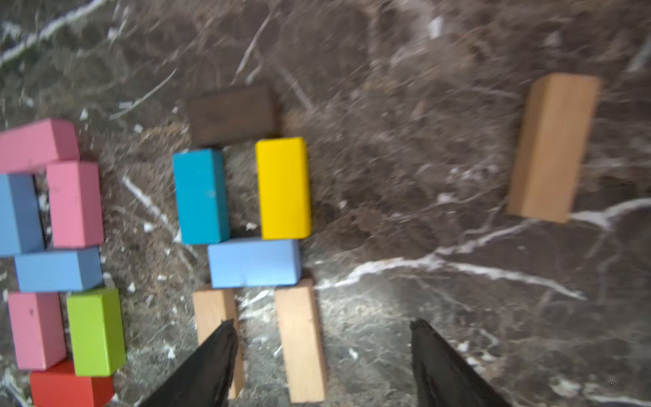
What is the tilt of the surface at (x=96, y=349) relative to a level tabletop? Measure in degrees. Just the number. 3
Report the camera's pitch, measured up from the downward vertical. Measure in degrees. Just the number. 8
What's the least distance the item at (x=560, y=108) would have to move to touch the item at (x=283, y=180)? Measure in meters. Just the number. 0.120
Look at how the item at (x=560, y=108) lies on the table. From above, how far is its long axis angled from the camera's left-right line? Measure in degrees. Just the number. 80
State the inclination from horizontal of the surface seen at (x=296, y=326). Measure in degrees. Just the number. 2
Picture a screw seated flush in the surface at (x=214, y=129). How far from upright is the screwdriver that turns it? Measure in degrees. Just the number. 1
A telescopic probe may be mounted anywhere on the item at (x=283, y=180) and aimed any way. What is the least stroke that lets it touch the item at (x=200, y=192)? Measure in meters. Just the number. 0.030
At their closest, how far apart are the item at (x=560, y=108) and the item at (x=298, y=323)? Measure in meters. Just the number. 0.127
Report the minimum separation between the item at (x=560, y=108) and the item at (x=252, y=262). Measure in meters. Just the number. 0.130
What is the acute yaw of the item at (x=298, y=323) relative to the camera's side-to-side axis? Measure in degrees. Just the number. 81
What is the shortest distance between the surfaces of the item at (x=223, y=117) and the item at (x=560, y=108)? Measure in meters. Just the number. 0.146
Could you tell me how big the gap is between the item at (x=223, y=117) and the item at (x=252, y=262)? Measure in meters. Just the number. 0.059
